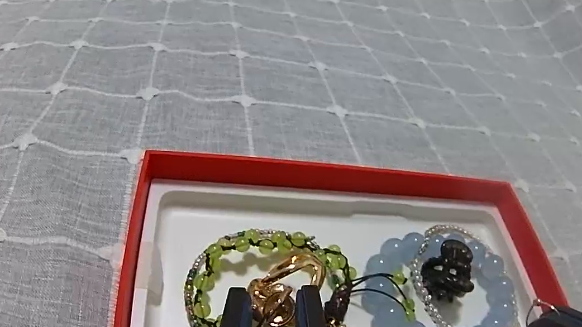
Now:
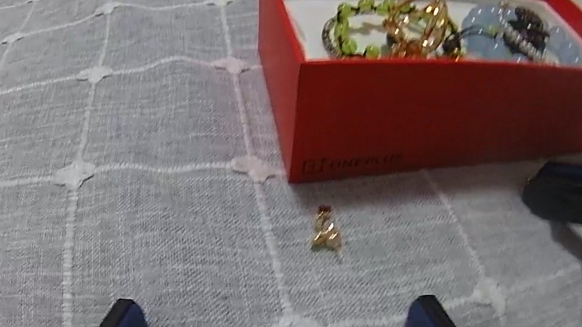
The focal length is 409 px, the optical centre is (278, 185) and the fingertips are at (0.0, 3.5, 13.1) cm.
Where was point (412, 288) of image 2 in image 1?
out of view
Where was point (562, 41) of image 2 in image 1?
[496, 273]
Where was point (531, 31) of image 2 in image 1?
[452, 276]
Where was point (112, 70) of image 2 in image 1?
[6, 234]
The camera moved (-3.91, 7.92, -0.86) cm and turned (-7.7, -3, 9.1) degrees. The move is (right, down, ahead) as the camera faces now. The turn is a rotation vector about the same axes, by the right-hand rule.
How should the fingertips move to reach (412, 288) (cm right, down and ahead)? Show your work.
Match in image 1: out of view, so can't triangulate
Depth ≈ 12.6 cm
Right of the camera ≈ 4.4 cm
Down from the camera ≈ 3.4 cm
From the fingertips = (right, down, depth) - fingertips = (4.4, 3.4, 12.6) - (0.0, 3.5, 13.1) = (4.4, -0.1, -0.5) cm
Would closing now pinch that exact spot? maybe
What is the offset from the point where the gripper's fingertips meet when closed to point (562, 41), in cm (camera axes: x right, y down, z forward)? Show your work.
Match in image 1: (496, 273)
Lens distortion: too large to triangulate
Depth ≈ 16.2 cm
Right of the camera ≈ 14.5 cm
Down from the camera ≈ -7.4 cm
From the fingertips = (right, down, depth) - fingertips = (14.5, -7.4, 16.2) - (0.0, 3.5, 13.1) = (14.5, -10.9, 3.1) cm
Would closing now pinch that exact spot? no
